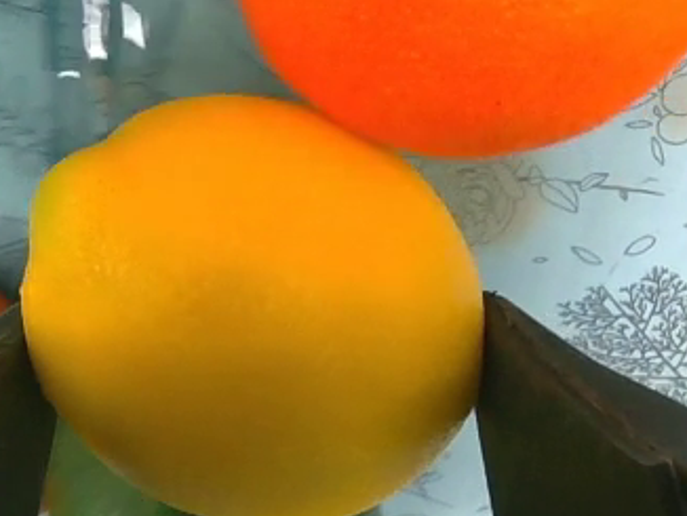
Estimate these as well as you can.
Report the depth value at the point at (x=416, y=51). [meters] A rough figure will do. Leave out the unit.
0.10
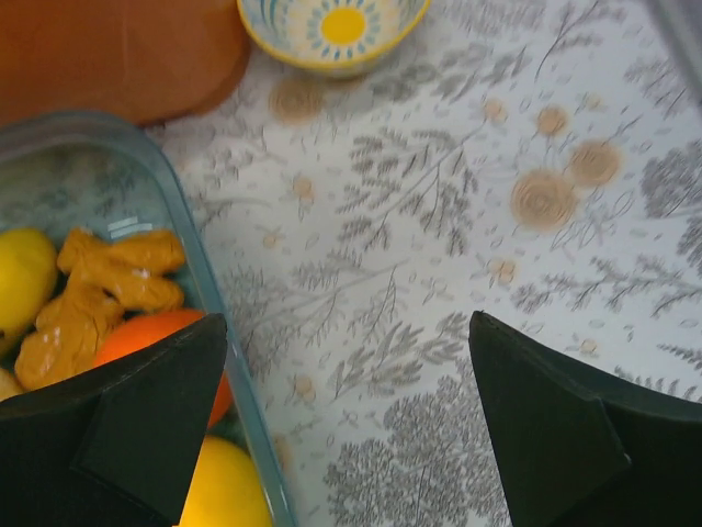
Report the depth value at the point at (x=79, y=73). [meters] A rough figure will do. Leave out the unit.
0.24
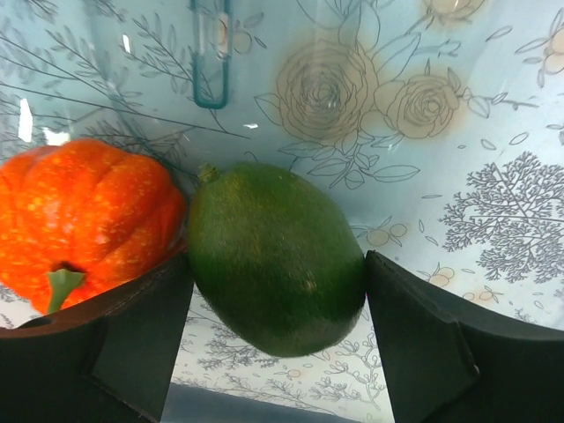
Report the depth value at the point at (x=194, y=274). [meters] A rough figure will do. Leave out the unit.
0.13
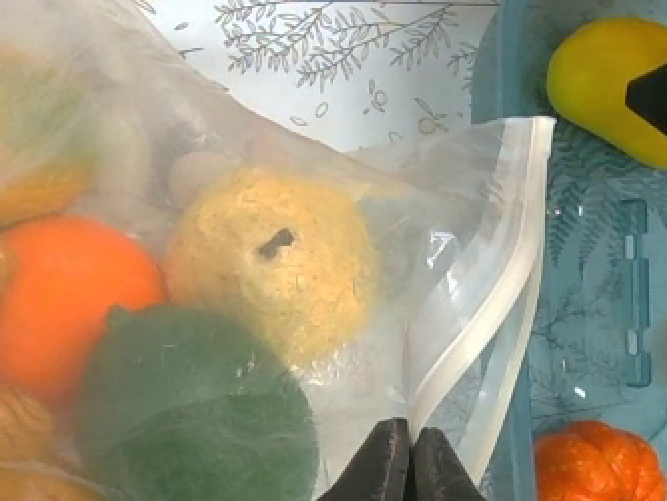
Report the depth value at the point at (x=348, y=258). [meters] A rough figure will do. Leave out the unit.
0.26
